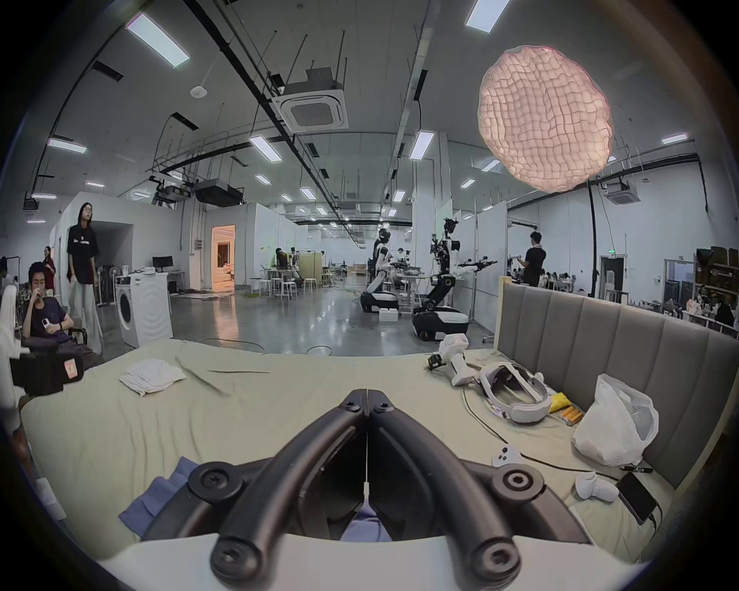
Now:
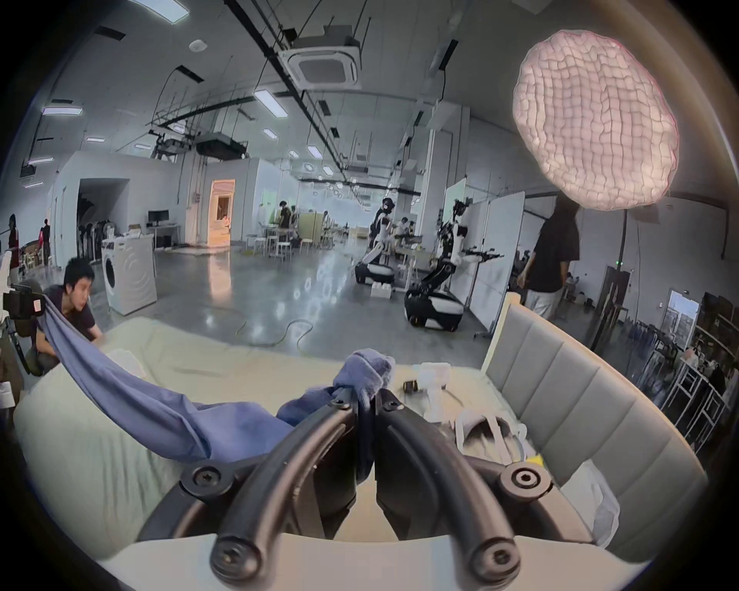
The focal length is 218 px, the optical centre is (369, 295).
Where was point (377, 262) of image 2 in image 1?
[380, 290]
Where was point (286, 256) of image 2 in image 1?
[292, 295]
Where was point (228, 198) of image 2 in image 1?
[227, 245]
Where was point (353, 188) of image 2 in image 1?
[347, 226]
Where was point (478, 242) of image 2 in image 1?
[472, 254]
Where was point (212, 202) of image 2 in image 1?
[213, 249]
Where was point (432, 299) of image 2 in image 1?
[438, 312]
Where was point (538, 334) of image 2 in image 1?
[531, 295]
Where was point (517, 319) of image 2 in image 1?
[512, 291]
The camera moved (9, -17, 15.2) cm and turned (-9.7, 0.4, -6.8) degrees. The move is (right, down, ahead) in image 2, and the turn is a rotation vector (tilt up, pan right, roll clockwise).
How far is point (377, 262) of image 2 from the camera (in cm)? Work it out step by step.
In image 1: (380, 290)
Lens distortion: small
Without the rotation = (380, 290) rotated by (9.7, -0.4, 6.8) degrees = (381, 254)
Parallax in y = 254 - 262 = -8 px, too small to triangulate
Depth: about 397.4 cm
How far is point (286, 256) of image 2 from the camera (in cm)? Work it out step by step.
In image 1: (292, 295)
Lens distortion: small
Without the rotation = (292, 295) rotated by (9.7, -0.4, 6.8) degrees = (292, 248)
Parallax in y = 248 - 256 = -8 px, too small to triangulate
Depth: about 518.4 cm
